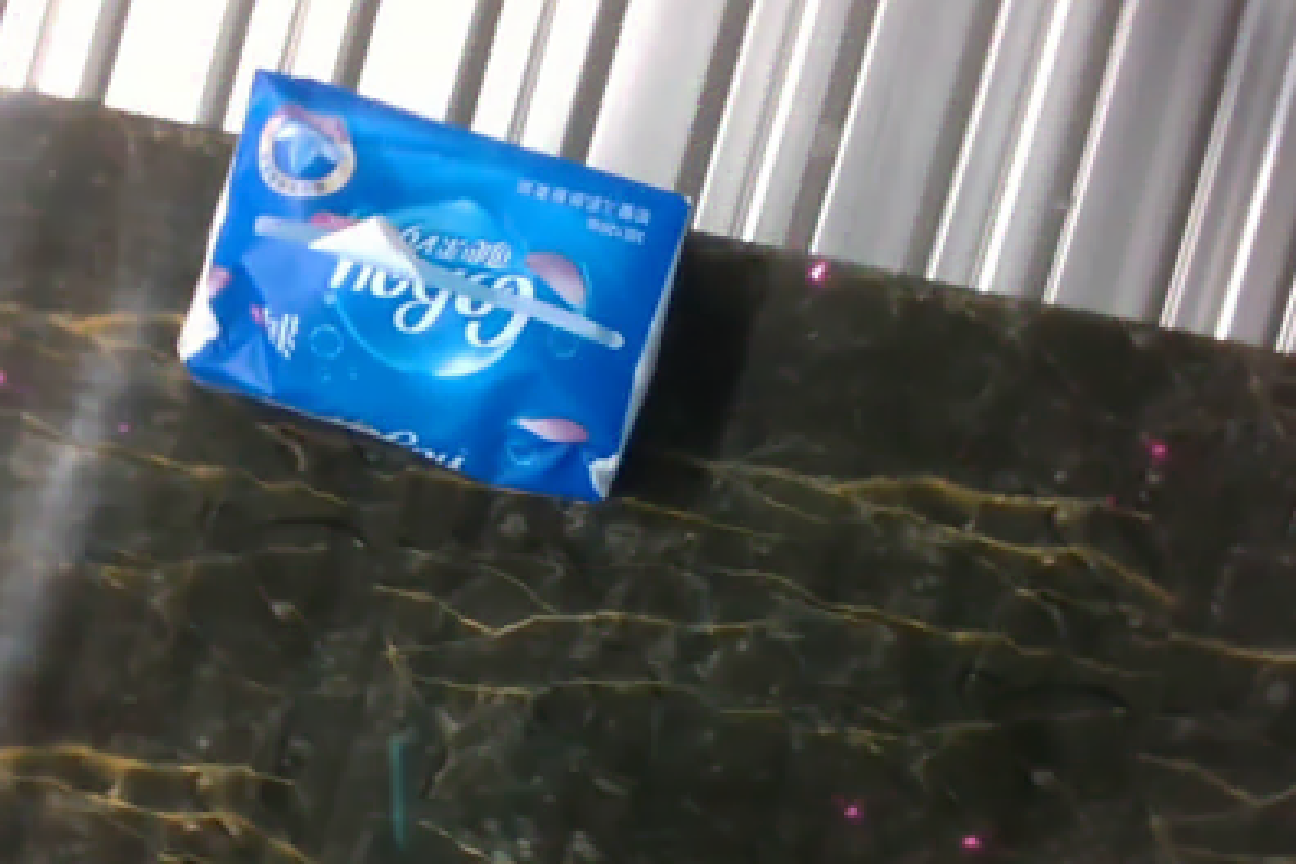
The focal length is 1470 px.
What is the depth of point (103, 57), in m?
0.49
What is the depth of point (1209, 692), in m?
0.49
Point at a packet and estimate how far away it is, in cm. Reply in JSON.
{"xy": [433, 283], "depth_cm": 43.3}
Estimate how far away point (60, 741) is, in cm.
49.0
